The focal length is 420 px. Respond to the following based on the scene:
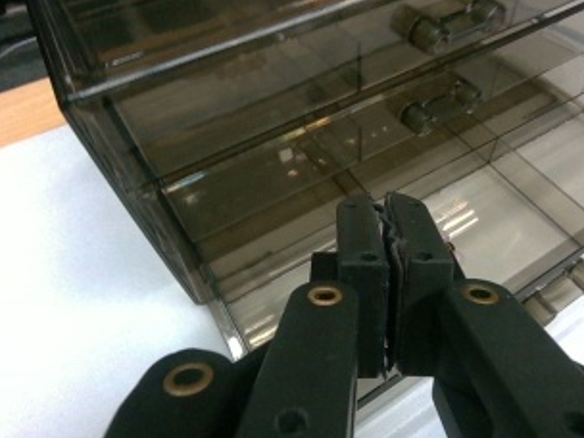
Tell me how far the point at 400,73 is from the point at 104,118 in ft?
0.311

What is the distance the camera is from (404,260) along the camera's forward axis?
0.077m

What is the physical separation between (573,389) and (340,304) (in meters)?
0.035

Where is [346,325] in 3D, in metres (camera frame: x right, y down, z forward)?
(0.009, 0.016, 0.064)

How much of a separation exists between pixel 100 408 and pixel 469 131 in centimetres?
21.0

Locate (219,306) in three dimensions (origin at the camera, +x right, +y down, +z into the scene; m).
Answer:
(-0.029, 0.035, 0.174)

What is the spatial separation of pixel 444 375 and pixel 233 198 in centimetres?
9.3

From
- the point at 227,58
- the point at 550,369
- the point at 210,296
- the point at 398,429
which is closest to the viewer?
the point at 550,369

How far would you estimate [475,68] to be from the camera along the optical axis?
0.524 ft

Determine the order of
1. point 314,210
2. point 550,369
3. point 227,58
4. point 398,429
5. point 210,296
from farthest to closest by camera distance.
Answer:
point 314,210, point 210,296, point 398,429, point 227,58, point 550,369

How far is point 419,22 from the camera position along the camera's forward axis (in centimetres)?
13.0

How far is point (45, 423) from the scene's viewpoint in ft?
0.531

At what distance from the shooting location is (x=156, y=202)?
0.431 ft

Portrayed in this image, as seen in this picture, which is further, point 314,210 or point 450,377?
point 314,210

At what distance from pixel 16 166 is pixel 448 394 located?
0.256 metres

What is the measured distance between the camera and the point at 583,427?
0.045 m

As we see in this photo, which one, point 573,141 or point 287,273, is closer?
point 287,273

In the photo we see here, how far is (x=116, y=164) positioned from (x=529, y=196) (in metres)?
0.178

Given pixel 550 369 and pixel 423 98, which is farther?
pixel 423 98

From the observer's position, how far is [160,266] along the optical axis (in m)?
0.195

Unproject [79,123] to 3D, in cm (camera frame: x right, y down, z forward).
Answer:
(-4.9, -2.2, 10.3)

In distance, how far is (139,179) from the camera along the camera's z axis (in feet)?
0.403

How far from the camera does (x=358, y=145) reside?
15.8cm
